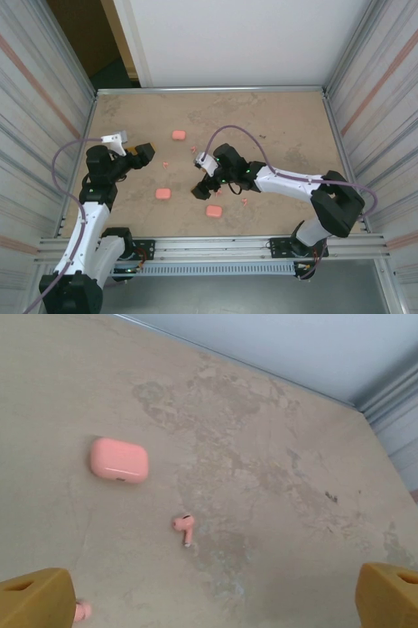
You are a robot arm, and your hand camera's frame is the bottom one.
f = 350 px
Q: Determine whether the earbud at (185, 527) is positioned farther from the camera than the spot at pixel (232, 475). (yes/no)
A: No
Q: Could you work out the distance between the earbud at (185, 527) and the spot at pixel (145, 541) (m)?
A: Around 0.046 meters
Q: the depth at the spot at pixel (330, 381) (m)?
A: Around 0.911 meters
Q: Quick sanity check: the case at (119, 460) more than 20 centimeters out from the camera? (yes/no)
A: Yes
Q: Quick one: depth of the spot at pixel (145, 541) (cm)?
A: Around 34.2 centimeters
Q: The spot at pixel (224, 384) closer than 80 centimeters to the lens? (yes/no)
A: Yes
